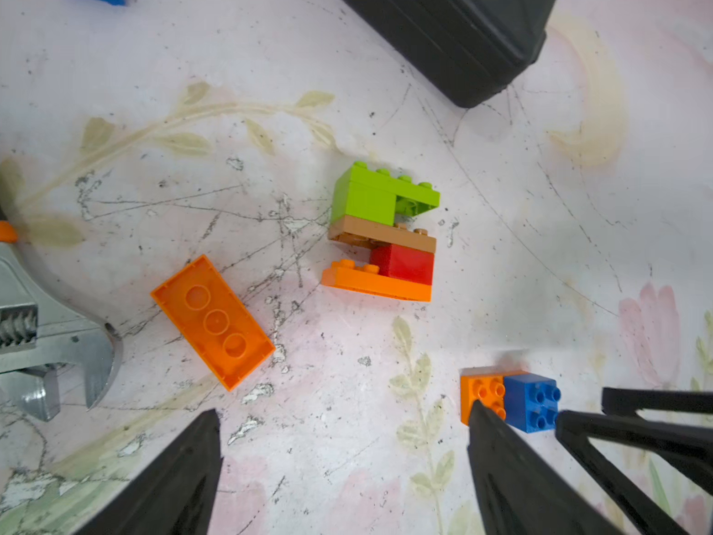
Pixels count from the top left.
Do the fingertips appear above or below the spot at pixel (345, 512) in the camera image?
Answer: In the camera image, the fingertips are above the spot at pixel (345, 512).
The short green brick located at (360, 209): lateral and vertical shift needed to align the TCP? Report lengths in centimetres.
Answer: Needs 0.8 cm right and 2.8 cm up to point at the short green brick located at (360, 209).
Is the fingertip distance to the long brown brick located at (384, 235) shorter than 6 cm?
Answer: No.
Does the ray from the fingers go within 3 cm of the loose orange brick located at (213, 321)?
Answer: No.
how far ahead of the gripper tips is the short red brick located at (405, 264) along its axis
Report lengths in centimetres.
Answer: The short red brick located at (405, 264) is 10.2 cm ahead.
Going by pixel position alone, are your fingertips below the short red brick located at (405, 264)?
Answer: Yes.
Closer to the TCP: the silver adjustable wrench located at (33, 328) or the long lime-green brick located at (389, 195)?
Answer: The long lime-green brick is the nearer one.
